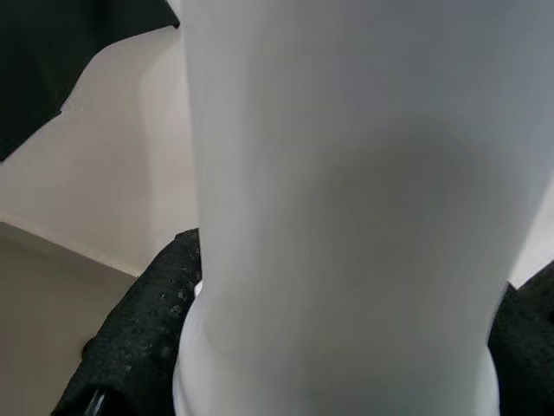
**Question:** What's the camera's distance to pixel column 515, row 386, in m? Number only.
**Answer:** 0.056

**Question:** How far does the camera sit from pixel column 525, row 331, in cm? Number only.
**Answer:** 5.3

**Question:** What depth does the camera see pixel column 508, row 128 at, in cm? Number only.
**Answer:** 9.0

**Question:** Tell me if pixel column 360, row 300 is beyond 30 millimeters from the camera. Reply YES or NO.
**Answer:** YES

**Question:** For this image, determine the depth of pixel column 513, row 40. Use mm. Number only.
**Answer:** 53

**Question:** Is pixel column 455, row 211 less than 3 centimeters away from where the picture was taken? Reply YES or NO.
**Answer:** NO

